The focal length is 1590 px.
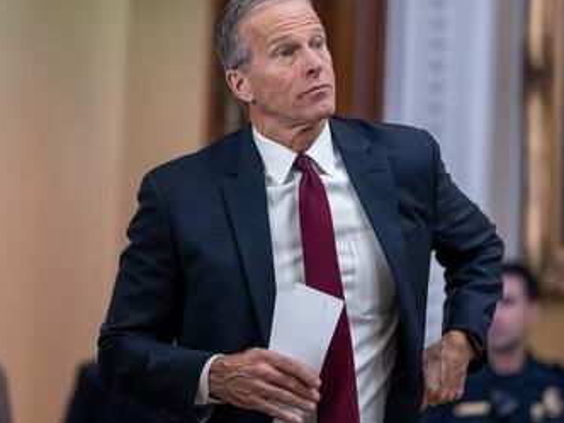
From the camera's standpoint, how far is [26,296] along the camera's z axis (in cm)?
850

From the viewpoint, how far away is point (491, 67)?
6236mm

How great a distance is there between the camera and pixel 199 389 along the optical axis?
2932 millimetres

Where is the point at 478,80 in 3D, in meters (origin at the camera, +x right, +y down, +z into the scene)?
(0.76, -0.51, 6.18)

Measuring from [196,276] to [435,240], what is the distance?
520 millimetres

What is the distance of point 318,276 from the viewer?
298 cm

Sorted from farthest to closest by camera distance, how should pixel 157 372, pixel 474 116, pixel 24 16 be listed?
pixel 24 16 > pixel 474 116 > pixel 157 372

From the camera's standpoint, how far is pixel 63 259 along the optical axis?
28.4 ft

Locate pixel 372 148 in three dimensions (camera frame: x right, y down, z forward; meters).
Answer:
(0.18, -0.13, 3.18)

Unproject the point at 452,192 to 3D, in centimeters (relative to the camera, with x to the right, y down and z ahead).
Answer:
(35, -4, 324)

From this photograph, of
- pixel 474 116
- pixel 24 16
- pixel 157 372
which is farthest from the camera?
pixel 24 16

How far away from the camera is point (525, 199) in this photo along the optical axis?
6344mm

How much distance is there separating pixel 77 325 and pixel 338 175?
5.74 meters

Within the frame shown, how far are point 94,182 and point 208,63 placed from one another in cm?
92

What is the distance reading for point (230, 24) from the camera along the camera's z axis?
10.3 ft

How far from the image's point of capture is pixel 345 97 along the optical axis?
6.20 m

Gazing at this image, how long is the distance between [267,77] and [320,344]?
0.55 meters

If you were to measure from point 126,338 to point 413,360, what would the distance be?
1.79 ft

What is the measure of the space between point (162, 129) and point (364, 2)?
108 inches

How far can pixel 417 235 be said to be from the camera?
10.2 ft

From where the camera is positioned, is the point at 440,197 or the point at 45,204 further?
the point at 45,204

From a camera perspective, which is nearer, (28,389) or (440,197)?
(440,197)

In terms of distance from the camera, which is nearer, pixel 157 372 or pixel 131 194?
pixel 157 372
